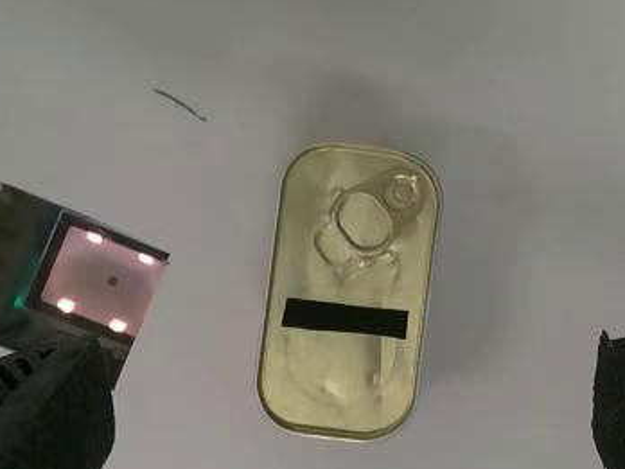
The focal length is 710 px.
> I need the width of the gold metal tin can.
2.2 inches
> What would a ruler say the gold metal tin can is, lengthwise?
4.0 inches
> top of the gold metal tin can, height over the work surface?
2.0 inches
